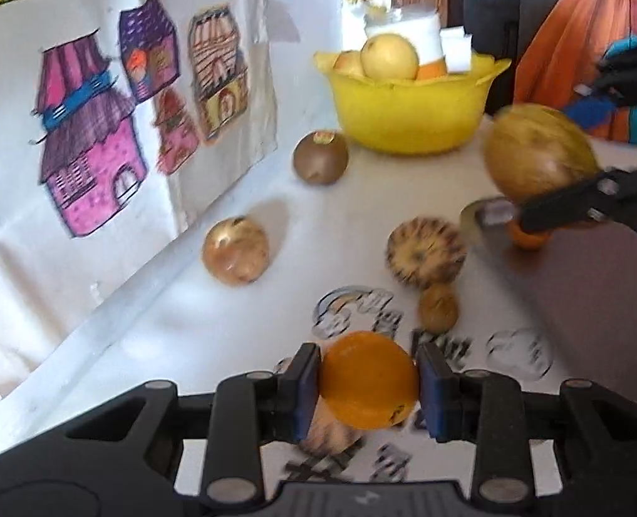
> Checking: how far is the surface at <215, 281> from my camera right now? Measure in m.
0.333m
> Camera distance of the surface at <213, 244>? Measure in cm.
31.6cm
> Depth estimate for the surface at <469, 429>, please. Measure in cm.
10.3cm
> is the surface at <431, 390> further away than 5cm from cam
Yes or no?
yes
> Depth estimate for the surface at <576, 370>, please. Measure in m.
0.236m
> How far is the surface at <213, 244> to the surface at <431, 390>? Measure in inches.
9.0in
